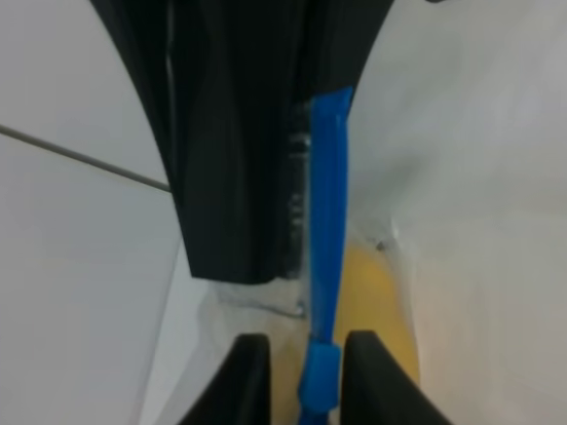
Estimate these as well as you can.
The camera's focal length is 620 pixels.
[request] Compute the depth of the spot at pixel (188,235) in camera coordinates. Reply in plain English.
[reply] The range from the camera to the spot at pixel (188,235) is 12.5 cm.
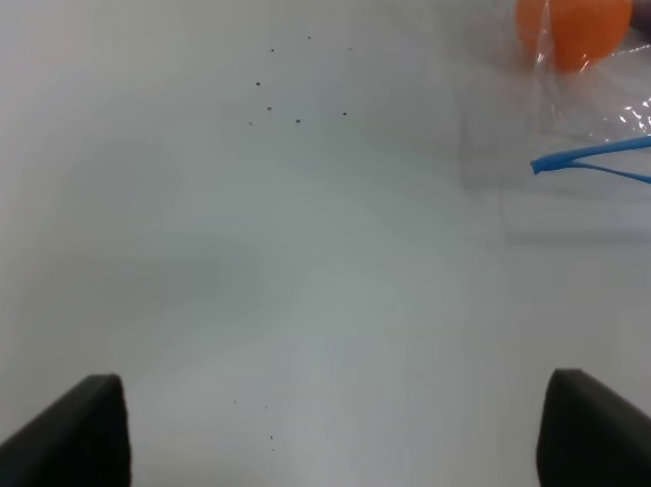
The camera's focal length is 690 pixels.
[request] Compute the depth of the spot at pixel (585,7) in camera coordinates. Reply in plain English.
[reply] The range from the camera to the spot at pixel (585,7) is 51.4 cm.
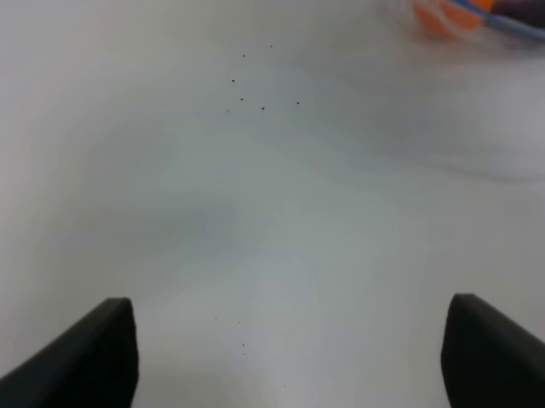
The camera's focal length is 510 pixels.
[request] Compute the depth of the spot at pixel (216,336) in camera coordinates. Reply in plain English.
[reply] The range from the camera to the spot at pixel (216,336) is 37.2 cm.
